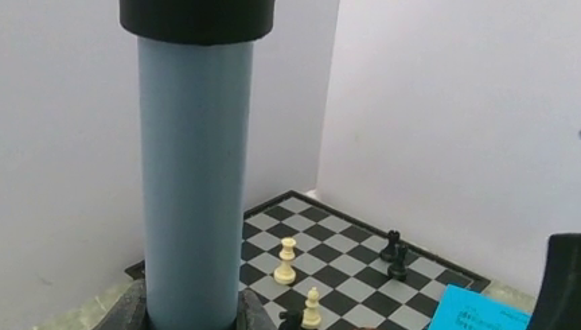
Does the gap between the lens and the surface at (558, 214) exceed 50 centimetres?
yes

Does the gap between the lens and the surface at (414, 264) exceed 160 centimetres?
no

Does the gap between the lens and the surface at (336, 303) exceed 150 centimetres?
no

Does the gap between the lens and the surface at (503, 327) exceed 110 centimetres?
no

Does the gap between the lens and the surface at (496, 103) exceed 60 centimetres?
yes

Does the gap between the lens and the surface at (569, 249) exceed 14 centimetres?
yes

